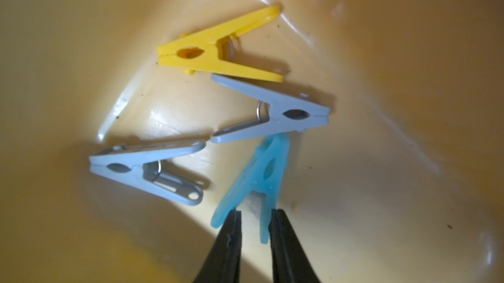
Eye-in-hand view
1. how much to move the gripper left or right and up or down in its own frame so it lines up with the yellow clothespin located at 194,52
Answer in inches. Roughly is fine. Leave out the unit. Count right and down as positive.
-1, -3
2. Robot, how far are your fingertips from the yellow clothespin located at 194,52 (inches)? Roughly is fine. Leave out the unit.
3
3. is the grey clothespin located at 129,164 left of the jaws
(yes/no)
yes
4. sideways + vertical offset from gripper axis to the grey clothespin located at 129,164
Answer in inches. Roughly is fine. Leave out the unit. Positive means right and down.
-3, -1
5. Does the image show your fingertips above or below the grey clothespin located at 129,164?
below
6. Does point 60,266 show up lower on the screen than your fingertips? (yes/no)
yes
